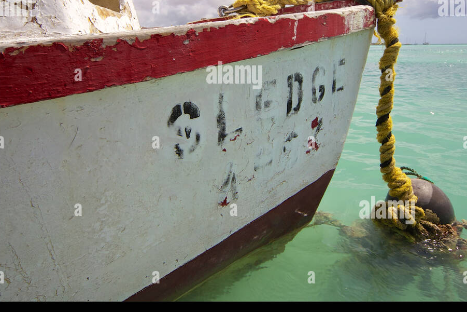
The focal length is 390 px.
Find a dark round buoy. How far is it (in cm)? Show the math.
Position in the image: (432, 200)
Edges: (412, 186), (455, 217)
Apparent size = √((455 - 412)² + (217 - 186)²) = 53 px
Real size ≈ 24.0 cm
Depth = focal length · real size / apparent size = 390 · 24.0 / 53 = 176.6 cm
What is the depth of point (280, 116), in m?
1.338
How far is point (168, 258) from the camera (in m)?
1.165
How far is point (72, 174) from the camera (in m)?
0.932
